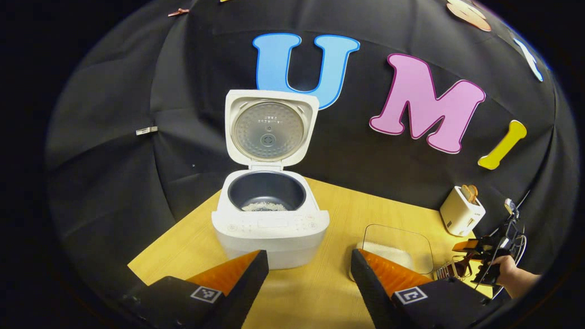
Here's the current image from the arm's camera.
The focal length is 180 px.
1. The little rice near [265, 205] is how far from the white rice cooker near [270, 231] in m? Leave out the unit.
0.25
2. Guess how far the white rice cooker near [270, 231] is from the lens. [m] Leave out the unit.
0.28
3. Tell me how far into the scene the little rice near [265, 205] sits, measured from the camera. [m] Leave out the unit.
0.53
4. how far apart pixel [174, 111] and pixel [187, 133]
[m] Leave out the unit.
0.13
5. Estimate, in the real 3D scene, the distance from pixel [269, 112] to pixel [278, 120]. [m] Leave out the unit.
0.04
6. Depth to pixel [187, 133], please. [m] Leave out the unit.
0.71
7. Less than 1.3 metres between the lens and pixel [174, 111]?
Yes.
